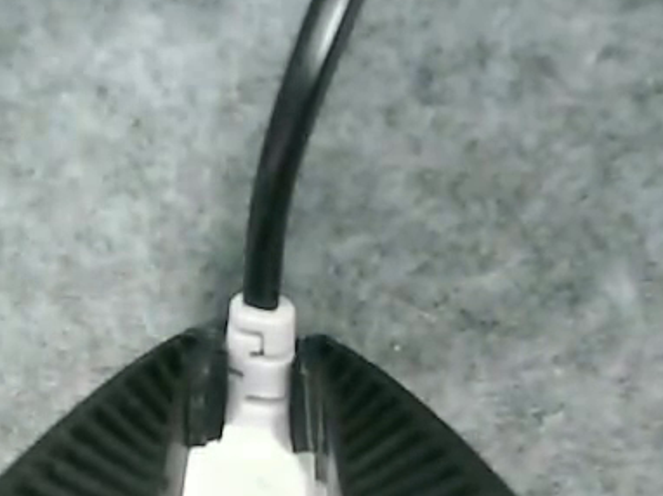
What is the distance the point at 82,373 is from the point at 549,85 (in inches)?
3.25

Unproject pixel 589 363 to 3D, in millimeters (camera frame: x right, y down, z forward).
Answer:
(40, 18, 123)

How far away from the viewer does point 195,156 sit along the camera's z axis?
0.356ft

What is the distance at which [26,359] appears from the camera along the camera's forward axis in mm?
123

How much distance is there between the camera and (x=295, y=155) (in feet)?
0.324

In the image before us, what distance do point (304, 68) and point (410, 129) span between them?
0.020m

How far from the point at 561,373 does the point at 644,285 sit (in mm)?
19

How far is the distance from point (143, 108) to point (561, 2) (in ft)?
0.186

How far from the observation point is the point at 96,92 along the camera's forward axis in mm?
105

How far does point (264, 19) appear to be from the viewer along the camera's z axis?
0.330 feet

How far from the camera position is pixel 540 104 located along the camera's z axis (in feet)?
0.346

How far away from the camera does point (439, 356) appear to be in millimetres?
123

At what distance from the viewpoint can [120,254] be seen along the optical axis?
115 millimetres

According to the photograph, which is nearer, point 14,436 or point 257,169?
point 257,169

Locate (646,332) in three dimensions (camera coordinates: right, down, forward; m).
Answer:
(0.048, 0.013, 0.121)

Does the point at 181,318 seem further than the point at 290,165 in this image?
Yes

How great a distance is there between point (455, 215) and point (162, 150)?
0.140 feet

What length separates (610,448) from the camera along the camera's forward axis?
0.429ft

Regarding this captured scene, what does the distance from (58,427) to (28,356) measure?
0.031 m

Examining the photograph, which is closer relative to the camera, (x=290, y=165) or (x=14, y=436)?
(x=290, y=165)

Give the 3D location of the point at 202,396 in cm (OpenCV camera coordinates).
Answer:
(-1.8, 2.0, 10.7)
